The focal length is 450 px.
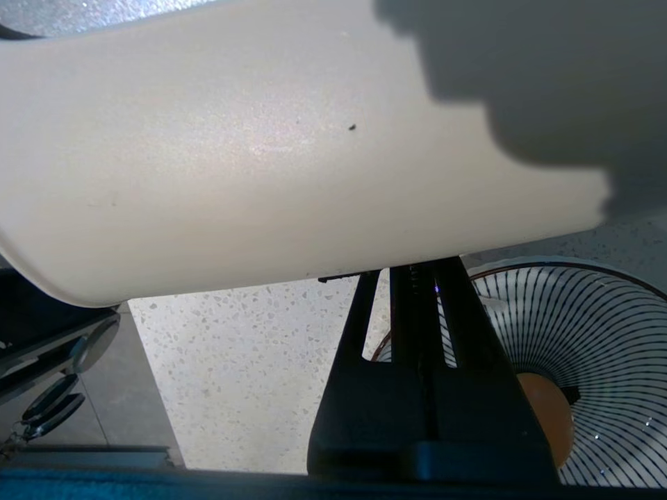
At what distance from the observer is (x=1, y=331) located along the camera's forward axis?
728 millimetres

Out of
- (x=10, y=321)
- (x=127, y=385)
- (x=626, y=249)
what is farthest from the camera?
(x=127, y=385)

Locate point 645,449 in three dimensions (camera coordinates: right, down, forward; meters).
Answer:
(0.175, 0.112, 0.238)

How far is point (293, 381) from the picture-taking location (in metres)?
0.285

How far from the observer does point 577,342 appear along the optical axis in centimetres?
23.0

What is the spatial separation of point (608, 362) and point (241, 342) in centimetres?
21.0

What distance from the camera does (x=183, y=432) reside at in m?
0.319

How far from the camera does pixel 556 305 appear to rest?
224 mm

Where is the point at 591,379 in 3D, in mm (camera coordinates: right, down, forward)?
(143, 72, 237)

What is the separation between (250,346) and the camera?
280mm

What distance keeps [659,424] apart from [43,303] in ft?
2.866

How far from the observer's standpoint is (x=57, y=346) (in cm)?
69.5

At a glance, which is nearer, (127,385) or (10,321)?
(10,321)

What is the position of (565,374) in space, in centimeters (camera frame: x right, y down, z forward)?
(12.8, 6.9, 23.9)

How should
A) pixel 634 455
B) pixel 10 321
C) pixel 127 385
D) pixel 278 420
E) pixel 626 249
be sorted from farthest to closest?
pixel 127 385 > pixel 10 321 > pixel 278 420 > pixel 634 455 > pixel 626 249

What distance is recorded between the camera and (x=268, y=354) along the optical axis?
0.280 meters

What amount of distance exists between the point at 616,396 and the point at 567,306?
66 millimetres

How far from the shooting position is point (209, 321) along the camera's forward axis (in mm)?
278

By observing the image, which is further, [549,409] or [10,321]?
[10,321]

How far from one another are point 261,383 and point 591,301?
0.654 ft

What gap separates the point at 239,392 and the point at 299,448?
0.193 ft

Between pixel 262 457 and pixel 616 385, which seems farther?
pixel 262 457

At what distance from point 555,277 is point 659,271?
5.9 cm
